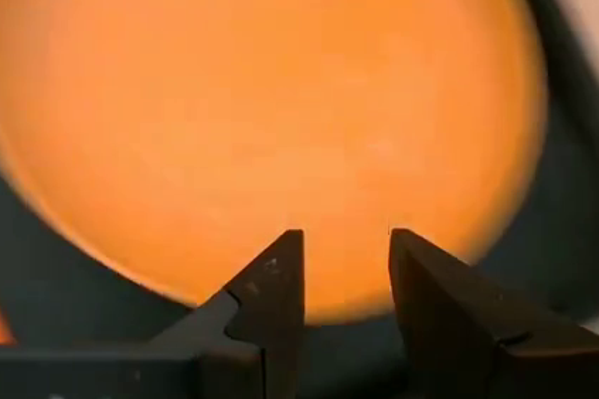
Prompt: which way sideways does the tray at x=568, y=255 need to go in the picture to line up with the gripper?
Response: Left

Prompt: Moving the gripper 90 mm ahead, are its fingertips left short of the tray at x=568, y=255? Answer yes or no.
Response: Yes

